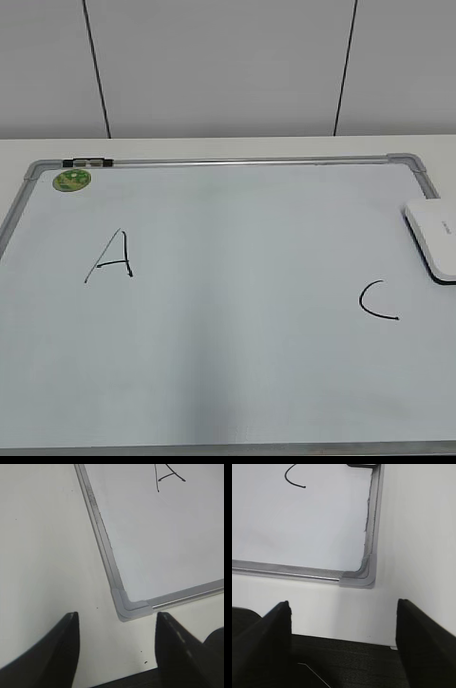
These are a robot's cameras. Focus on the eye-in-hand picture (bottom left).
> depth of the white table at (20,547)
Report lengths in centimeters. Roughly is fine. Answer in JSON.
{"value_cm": 39}
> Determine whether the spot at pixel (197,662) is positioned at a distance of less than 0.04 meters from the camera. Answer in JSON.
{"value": false}
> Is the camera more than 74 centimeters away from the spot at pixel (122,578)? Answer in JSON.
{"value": false}
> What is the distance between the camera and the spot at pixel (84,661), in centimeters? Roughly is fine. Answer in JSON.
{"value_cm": 31}
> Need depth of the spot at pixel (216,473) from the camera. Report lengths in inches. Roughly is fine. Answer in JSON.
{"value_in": 16}
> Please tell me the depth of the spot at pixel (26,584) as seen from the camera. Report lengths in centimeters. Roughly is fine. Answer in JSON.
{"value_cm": 36}
